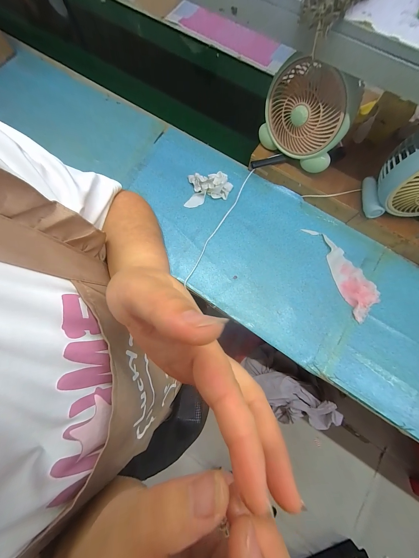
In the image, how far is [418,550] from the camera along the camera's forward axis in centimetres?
104.8

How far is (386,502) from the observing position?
1.091 metres

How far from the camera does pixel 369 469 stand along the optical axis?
1131mm

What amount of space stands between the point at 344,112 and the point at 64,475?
2.231ft

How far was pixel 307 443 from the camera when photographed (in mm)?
1158

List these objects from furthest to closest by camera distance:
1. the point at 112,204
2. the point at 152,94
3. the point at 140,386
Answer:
the point at 152,94, the point at 112,204, the point at 140,386

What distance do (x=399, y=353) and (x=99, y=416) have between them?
704 mm

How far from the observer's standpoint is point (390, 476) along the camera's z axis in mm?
1128

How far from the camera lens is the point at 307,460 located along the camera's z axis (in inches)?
44.16

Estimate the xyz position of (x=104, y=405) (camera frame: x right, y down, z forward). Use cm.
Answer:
(-9.0, 10.8, 17.8)

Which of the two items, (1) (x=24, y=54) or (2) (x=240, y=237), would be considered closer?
(2) (x=240, y=237)

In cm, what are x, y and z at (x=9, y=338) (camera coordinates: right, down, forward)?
(-12.5, 3.7, 13.1)

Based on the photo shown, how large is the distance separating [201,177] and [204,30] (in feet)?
2.465

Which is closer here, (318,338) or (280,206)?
(318,338)

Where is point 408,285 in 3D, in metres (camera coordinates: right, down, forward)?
(0.557, 0.019, 0.585)

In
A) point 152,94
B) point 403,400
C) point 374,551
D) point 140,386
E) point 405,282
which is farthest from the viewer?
point 374,551

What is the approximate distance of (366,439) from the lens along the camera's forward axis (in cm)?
114.5

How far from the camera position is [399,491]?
3.658 ft

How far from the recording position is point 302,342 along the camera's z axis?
557 mm

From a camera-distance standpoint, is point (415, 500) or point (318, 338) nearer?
point (318, 338)

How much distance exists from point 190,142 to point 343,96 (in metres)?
0.468

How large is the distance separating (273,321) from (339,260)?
26.3 centimetres

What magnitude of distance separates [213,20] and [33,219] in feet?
3.766
